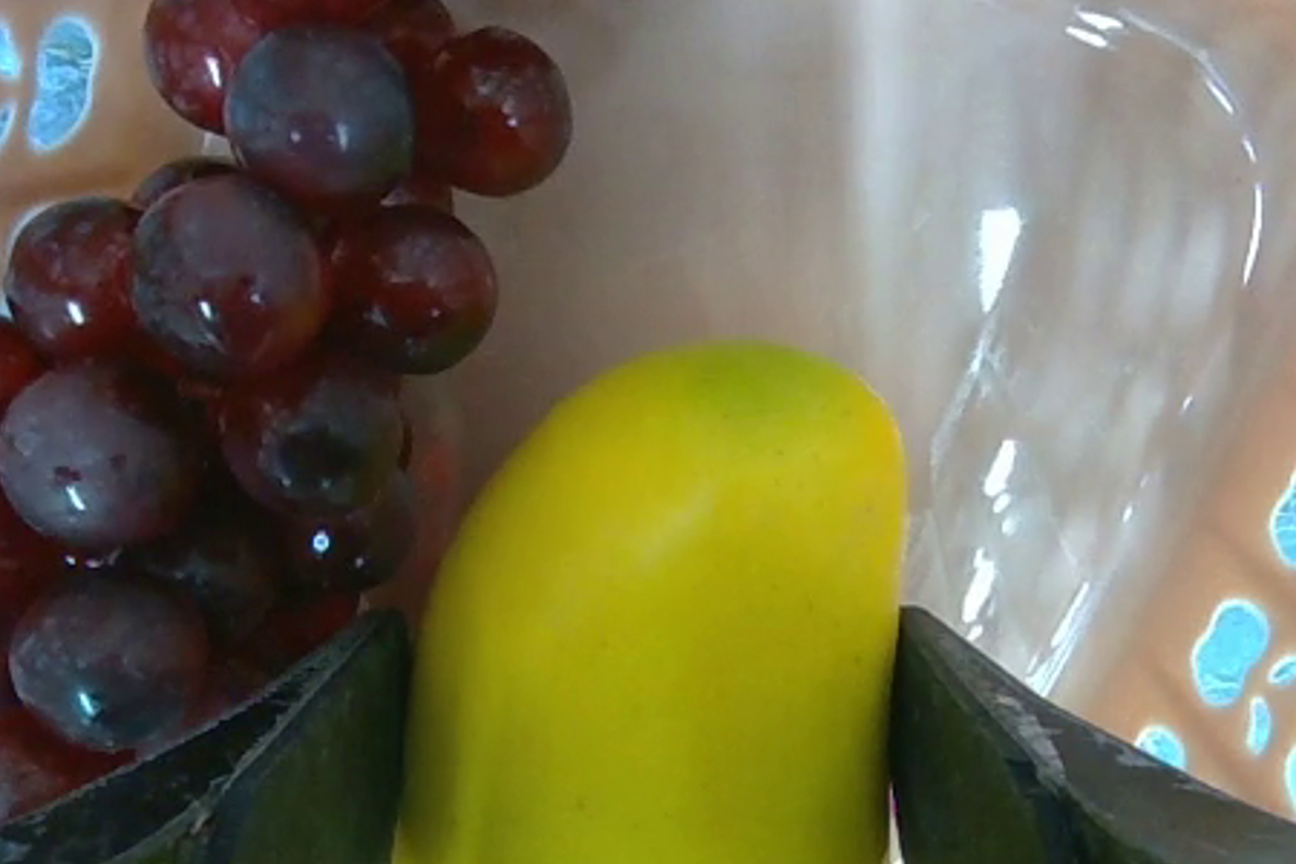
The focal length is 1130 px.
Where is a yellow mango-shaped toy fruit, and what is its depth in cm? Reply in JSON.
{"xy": [640, 842], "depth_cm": 11.3}
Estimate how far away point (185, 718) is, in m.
0.111
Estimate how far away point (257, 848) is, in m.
0.089
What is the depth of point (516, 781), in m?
0.117
